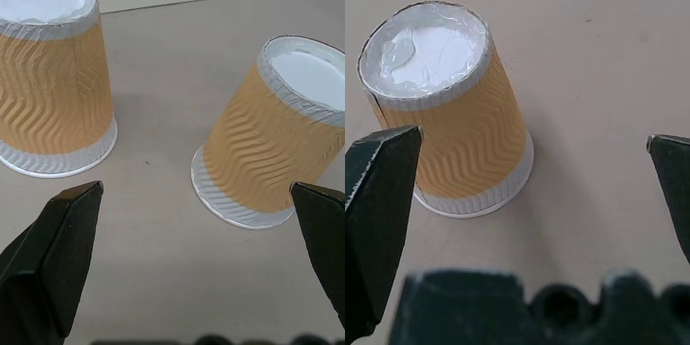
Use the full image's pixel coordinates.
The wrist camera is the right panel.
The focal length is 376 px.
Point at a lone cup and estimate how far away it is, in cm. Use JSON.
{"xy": [447, 116], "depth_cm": 14.4}
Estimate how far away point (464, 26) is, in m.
0.156
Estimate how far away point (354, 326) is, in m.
0.065
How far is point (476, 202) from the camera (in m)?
0.182
